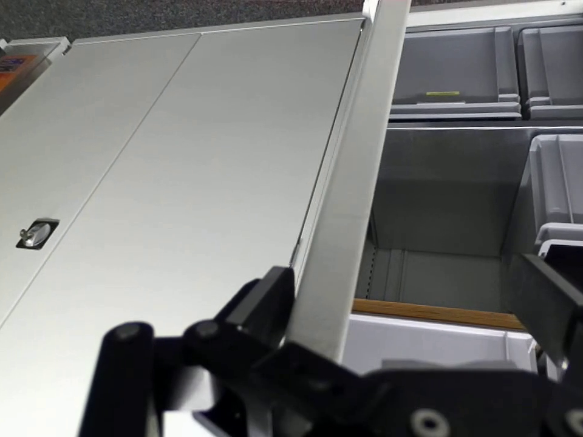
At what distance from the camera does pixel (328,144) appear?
1.053 m
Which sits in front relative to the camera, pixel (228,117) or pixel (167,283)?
Pixel (167,283)
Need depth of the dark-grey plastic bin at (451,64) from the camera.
1.210 m
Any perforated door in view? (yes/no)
No
